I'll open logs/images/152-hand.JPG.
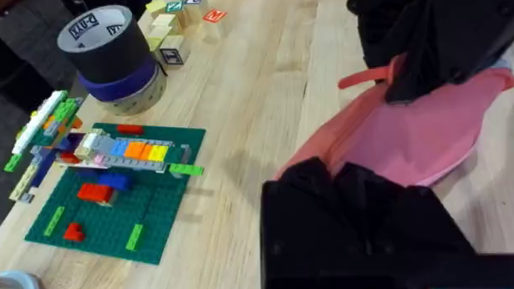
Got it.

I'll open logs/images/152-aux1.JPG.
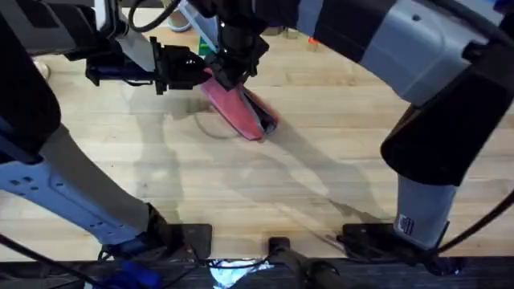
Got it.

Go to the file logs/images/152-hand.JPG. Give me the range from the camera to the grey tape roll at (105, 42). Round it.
I'd say 34 centimeters.
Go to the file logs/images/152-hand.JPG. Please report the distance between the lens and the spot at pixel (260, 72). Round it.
The camera is 41 centimeters from the spot at pixel (260, 72).
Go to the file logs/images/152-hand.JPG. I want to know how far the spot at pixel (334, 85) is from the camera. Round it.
38 centimeters or so.
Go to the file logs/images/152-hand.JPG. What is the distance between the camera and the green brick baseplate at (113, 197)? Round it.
32 centimeters from the camera.
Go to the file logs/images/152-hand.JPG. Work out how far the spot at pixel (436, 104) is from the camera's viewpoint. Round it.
Somewhere near 23 centimeters.
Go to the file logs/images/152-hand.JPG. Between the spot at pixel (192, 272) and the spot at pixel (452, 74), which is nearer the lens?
The spot at pixel (452, 74).
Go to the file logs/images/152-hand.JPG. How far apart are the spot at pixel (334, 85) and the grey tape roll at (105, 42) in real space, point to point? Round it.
They're about 27 centimeters apart.
